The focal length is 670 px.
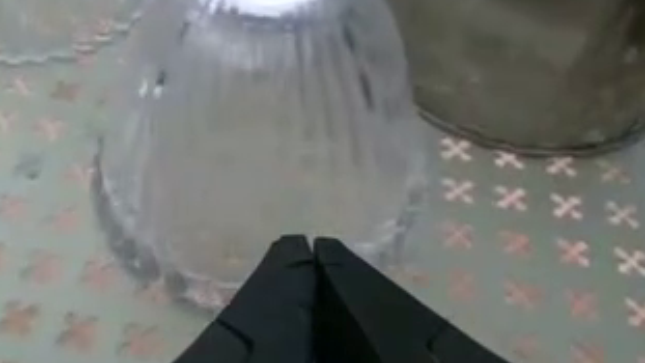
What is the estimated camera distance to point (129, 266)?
0.131m

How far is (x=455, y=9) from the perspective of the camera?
0.455ft

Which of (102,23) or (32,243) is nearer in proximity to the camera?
(32,243)

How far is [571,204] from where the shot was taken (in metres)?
0.151

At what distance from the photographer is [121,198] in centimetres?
13.6

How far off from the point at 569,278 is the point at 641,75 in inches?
1.69

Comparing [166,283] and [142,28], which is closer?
[166,283]

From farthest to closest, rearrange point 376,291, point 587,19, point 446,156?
point 446,156 > point 587,19 > point 376,291

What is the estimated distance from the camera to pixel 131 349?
0.398 feet

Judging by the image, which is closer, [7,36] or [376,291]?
[376,291]

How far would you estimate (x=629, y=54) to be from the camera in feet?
0.441

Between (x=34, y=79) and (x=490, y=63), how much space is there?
4.14 inches

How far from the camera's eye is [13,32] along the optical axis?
15.8 cm

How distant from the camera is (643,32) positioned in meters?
0.130

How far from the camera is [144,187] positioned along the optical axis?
134 mm

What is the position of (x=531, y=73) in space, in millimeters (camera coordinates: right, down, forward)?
(41, -22, 139)

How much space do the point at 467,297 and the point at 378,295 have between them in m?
0.056

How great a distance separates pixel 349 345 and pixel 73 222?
0.079 metres

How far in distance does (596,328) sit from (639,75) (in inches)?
1.99

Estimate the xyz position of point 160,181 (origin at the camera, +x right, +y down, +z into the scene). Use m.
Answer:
(-0.033, 0.000, 0.133)

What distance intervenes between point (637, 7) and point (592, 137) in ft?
0.116

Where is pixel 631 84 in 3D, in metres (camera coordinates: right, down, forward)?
(0.061, -0.020, 0.141)

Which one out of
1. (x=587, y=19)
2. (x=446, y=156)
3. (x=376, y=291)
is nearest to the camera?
(x=376, y=291)
